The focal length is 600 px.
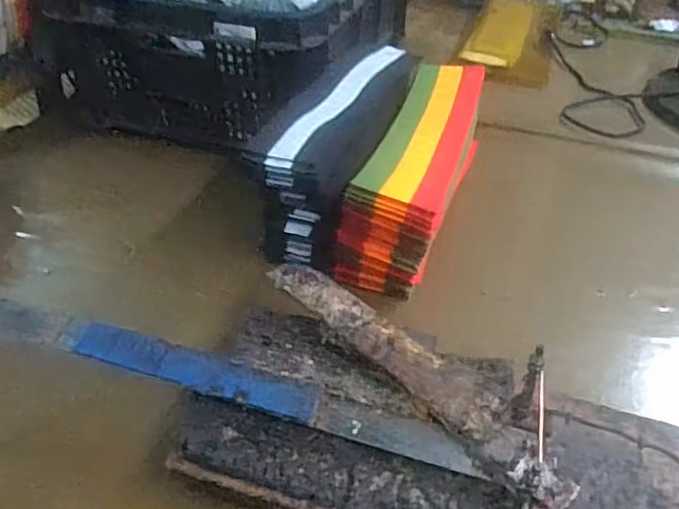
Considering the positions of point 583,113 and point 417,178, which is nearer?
point 417,178

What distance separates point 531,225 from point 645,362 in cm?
20.3

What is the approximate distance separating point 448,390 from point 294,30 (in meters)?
0.452

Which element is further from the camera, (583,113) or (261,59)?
(583,113)

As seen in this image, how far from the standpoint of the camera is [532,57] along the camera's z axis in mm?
1044

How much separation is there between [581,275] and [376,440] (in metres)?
0.327

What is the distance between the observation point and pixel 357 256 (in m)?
0.569

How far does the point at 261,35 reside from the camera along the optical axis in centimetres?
67.1

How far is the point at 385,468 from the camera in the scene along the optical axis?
0.415 metres

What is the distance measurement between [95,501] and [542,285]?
1.461 ft

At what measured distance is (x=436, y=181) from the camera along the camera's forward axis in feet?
1.845

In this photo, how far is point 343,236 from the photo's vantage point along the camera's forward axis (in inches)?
21.83

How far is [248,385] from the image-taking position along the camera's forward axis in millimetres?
435

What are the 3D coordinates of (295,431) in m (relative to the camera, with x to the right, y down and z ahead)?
(-0.032, 0.128, 0.439)

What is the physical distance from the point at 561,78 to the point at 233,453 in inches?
33.13

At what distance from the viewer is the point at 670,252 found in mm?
655

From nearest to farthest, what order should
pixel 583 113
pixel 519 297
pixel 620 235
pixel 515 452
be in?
pixel 515 452 < pixel 519 297 < pixel 620 235 < pixel 583 113

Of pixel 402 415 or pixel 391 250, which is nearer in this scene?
pixel 402 415

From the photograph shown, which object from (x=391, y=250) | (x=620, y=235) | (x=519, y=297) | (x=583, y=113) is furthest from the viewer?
(x=583, y=113)

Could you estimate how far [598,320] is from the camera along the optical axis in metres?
0.584

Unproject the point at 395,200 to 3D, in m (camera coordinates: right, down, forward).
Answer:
(0.047, -0.046, 0.503)

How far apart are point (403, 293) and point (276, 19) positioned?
333 mm

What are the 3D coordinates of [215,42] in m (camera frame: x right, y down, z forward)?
(-0.144, -0.247, 0.704)
